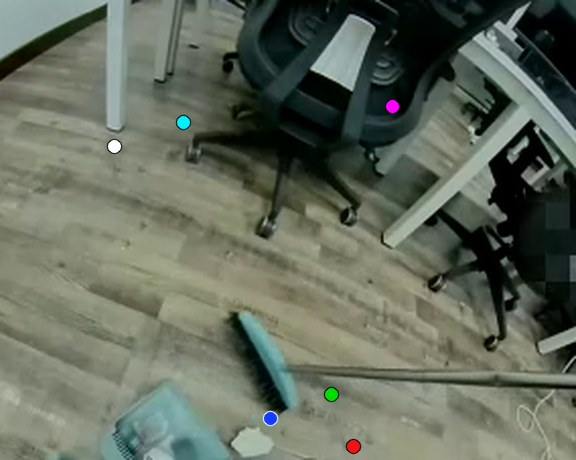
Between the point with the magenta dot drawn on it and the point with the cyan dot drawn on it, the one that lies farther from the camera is the point with the cyan dot drawn on it.
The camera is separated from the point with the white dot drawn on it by 100.7 cm.
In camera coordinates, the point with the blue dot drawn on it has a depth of 67.0 cm.
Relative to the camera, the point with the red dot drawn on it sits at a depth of 73.4 cm.
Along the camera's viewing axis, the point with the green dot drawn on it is 79.6 cm out.
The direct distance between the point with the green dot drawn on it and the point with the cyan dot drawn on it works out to 113.9 cm.
